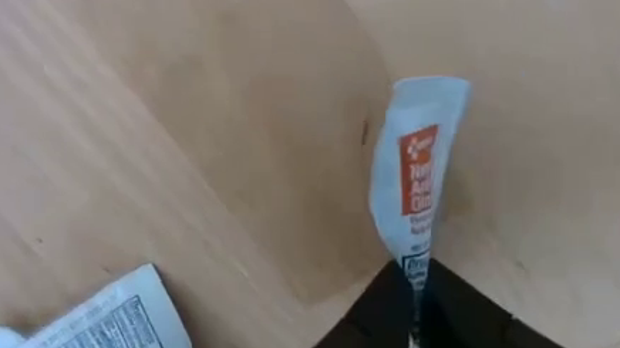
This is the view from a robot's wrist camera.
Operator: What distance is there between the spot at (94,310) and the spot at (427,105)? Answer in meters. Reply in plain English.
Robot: Around 0.088 m.
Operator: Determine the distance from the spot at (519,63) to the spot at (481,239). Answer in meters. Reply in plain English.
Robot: Close to 0.039 m.
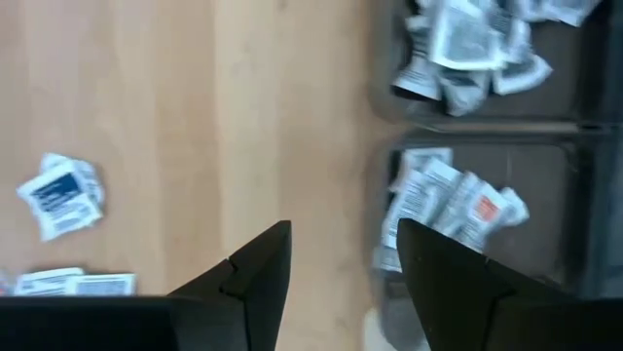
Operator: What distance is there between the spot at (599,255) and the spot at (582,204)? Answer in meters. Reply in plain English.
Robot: Around 0.041 m.
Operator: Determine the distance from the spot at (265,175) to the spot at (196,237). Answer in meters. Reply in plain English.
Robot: Close to 0.075 m.
